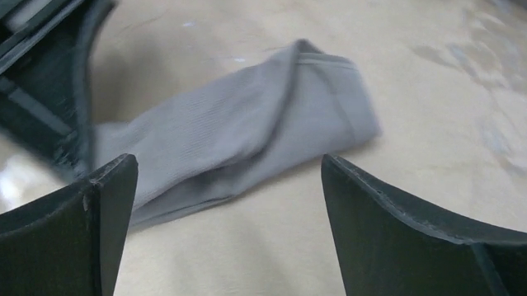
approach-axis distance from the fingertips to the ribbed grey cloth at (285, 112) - 77 millimeters
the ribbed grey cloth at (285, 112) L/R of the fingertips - right
